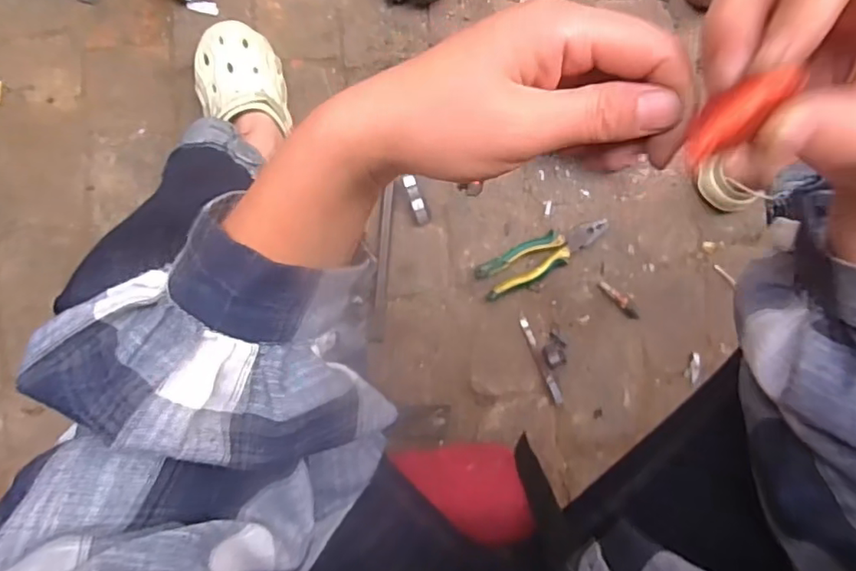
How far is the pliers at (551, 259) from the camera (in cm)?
80.5
